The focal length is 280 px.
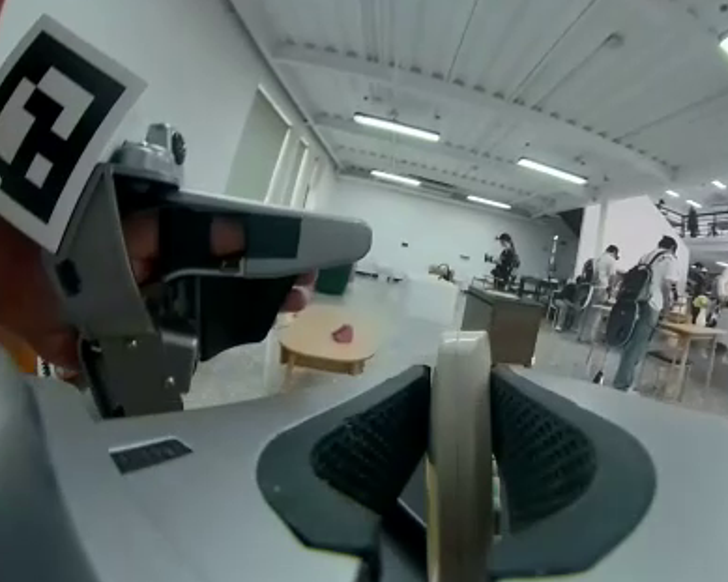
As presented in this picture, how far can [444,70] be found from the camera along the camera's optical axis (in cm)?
239.3

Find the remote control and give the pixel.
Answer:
(457, 494)

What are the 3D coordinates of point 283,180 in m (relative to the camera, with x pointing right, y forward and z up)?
(-1.609, 5.313, 2.010)

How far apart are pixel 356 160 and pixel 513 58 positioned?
3.969 meters

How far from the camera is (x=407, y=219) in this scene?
552.7 centimetres

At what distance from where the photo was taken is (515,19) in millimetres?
1376

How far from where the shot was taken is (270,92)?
3.586 meters

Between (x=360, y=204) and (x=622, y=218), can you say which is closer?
(x=622, y=218)

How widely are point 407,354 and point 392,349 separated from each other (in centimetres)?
19.7

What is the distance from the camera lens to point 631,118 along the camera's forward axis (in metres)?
1.803

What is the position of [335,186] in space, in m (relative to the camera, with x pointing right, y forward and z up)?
(-0.662, 5.851, 2.145)

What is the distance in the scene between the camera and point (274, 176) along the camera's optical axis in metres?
4.929

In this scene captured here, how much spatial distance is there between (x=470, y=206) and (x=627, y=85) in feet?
12.183

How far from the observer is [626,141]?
222.8 centimetres

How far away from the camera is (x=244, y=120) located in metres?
3.298

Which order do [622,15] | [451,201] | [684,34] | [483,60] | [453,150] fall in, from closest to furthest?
1. [684,34]
2. [622,15]
3. [483,60]
4. [453,150]
5. [451,201]

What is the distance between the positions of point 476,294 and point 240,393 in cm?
219.0

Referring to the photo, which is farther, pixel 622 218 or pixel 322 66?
pixel 622 218
